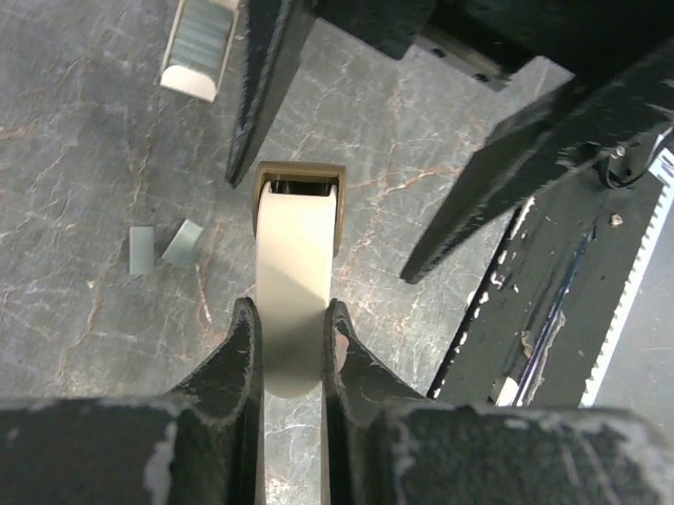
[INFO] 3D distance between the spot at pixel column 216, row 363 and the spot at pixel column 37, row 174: 0.198 meters
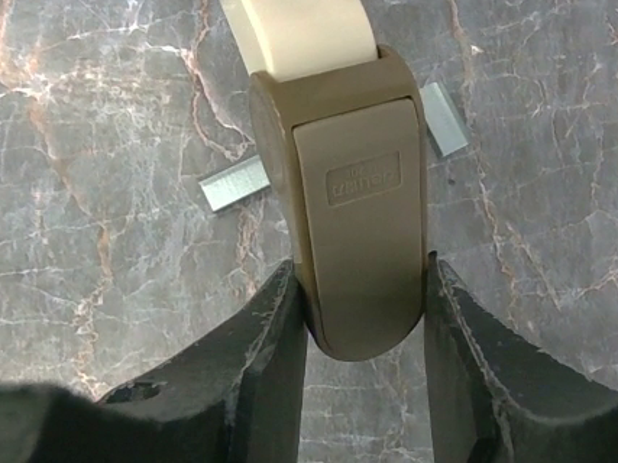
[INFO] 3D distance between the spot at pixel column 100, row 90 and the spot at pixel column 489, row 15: 0.143 meters
